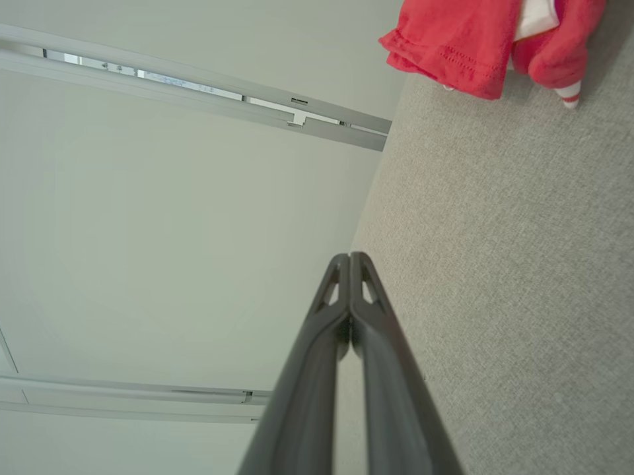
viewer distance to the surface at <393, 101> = 70.9 cm
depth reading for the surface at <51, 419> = 116.9 cm
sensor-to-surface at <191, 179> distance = 79.2 cm
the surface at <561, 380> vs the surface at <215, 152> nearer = The surface at <561, 380>
